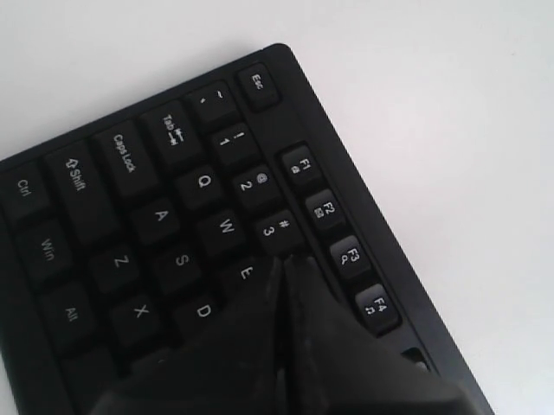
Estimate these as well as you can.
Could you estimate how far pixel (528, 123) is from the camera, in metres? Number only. 0.194
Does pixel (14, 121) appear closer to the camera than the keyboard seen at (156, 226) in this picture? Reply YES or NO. NO
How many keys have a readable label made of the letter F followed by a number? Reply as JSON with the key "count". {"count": 4}
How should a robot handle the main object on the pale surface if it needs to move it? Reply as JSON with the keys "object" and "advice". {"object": "keyboard", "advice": "Grip it by its outer frame, keep it level, and avoid pressing or prying the keys."}
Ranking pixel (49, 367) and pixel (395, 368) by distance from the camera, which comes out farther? pixel (49, 367)
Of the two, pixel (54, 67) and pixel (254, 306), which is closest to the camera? pixel (254, 306)
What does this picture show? Part of a black computer keyboard lies at an angle on a white surface, with a dark, blurry shape at the bottom edge.
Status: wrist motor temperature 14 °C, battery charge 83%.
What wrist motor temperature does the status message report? The wrist motor temperature is 14 °C.
